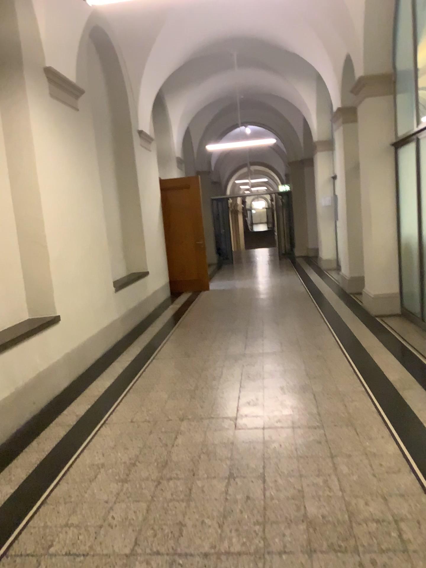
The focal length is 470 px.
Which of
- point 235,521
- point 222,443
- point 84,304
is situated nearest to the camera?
point 235,521

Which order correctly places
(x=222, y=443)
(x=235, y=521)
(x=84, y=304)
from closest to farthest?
(x=235, y=521) < (x=222, y=443) < (x=84, y=304)

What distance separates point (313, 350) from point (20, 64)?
3916 millimetres

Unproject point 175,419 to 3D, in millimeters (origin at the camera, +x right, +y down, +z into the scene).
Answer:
(-287, 1019, 3508)

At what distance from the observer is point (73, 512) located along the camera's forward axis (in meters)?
2.46

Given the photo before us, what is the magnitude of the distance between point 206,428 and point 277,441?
0.54 metres

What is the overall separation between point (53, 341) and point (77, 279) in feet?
2.60

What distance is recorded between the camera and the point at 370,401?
11.6 ft

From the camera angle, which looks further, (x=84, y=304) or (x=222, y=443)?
(x=84, y=304)

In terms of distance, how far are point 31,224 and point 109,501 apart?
2.72m

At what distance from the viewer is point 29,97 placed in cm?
428

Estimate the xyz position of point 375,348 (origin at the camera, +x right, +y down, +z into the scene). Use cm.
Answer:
(163, 67, 477)

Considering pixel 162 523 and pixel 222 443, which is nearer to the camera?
pixel 162 523

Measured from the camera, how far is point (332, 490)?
8.06ft

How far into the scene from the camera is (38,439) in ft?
11.2

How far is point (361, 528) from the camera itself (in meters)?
2.16

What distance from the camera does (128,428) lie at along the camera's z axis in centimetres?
343

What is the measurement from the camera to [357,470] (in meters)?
2.63

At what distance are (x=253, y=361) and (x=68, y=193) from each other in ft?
8.38

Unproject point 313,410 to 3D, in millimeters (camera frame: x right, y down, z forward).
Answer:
(727, 941, 3465)

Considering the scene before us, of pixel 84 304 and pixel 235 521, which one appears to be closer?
pixel 235 521

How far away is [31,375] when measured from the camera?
152 inches

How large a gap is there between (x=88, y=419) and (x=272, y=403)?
4.70 ft
